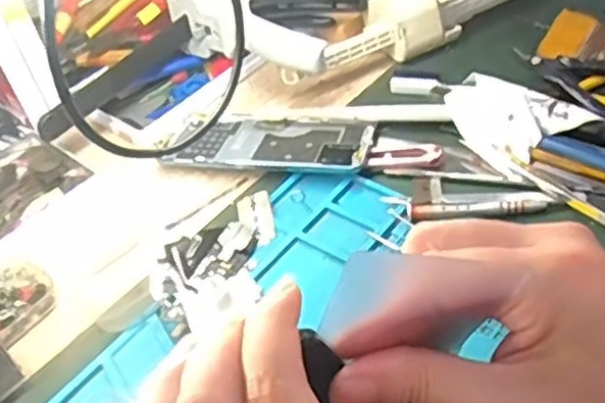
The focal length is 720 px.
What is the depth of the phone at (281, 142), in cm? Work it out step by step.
Edge pixels: (165, 157), (364, 163)
Physical size across the line of sight ~ 15.2 cm
Apparent size = sqrt((364 - 165)**2 + (163 - 157)**2) = 199 px
Distance = focal length * physical size / apparent size = 720 * 15.2 / 199 = 55.0 cm
